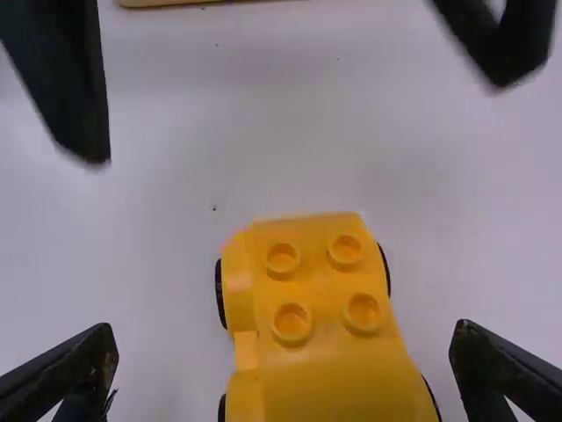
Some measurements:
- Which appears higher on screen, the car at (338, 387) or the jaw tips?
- The jaw tips are higher in the camera image.
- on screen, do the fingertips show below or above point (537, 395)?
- In the photo, the fingertips are above point (537, 395).
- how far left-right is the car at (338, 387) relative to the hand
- Around 1.1 cm to the right.
